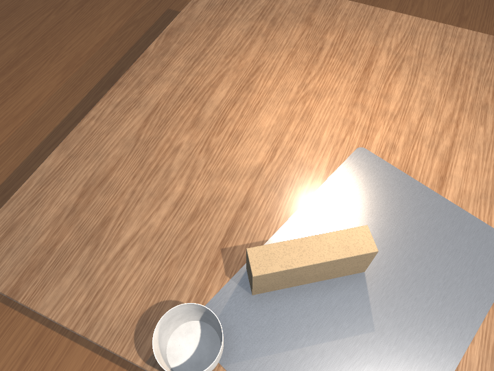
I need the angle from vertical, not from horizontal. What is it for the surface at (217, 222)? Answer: approximately 90 deg
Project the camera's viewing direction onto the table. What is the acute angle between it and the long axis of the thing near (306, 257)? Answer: approximately 78 deg
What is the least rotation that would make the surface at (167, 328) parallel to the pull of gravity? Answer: approximately 7 deg
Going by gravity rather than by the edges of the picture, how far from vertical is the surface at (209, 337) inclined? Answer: approximately 90 deg
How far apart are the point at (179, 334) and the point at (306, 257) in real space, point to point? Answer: approximately 29.5 centimetres
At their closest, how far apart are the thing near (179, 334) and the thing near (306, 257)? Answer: approximately 9.3 centimetres
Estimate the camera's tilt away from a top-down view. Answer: approximately 33 deg
